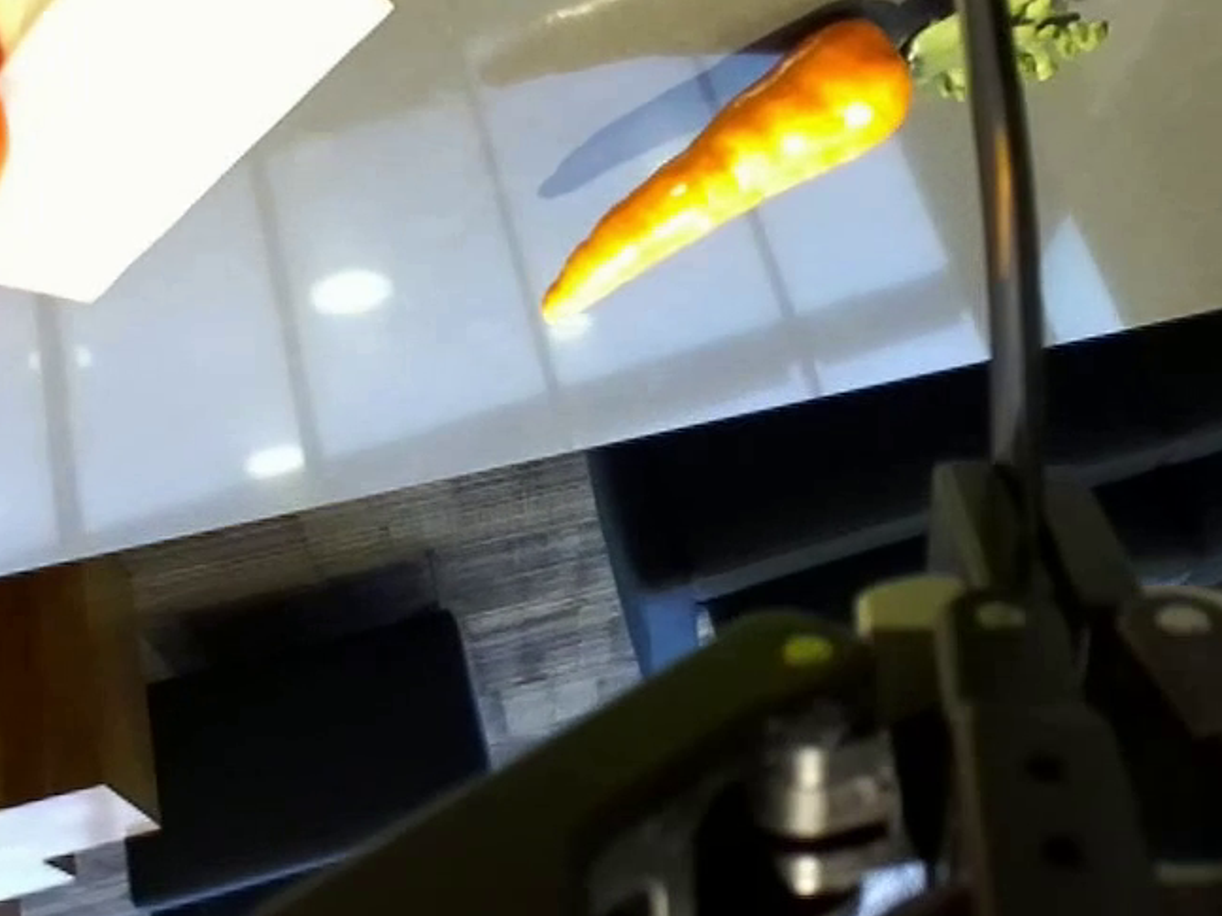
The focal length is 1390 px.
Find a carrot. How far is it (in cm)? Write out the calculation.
Position in the image: (822, 104)
Opposite edges: (551, 318), (897, 49)
Apparent span = sqrt((897 - 551)^2 + (318 - 49)^2) = 438 px
Actual span: about 13.9 cm
Depth = focal length * actual span / apparent span = 1390 * 13.9 / 438 = 44.1 cm
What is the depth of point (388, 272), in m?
0.50
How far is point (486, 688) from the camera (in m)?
4.19
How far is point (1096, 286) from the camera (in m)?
0.69
